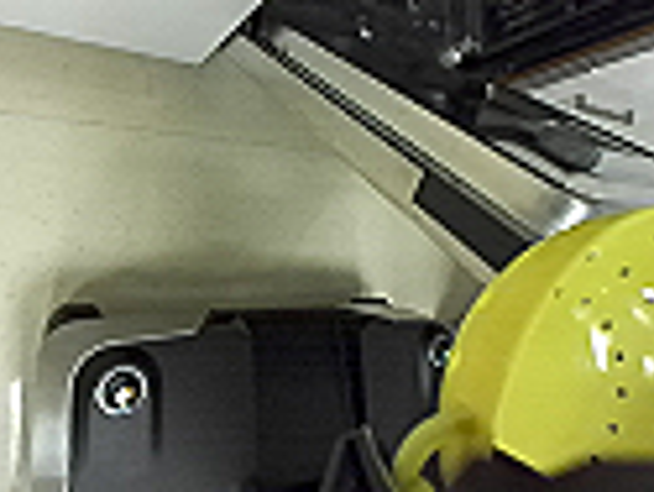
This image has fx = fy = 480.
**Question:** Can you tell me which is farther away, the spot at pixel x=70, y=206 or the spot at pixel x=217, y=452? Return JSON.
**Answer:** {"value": "spot at pixel x=70, y=206"}

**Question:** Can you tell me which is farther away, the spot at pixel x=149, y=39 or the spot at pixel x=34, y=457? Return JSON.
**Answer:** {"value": "spot at pixel x=149, y=39"}

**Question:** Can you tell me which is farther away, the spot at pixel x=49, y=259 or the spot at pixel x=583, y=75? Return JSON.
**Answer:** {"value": "spot at pixel x=583, y=75"}

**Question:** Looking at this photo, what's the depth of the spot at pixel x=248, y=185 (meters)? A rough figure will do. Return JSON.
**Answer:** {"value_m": 0.96}

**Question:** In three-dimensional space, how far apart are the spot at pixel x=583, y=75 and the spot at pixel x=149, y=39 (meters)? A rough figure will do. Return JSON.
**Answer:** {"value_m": 0.78}

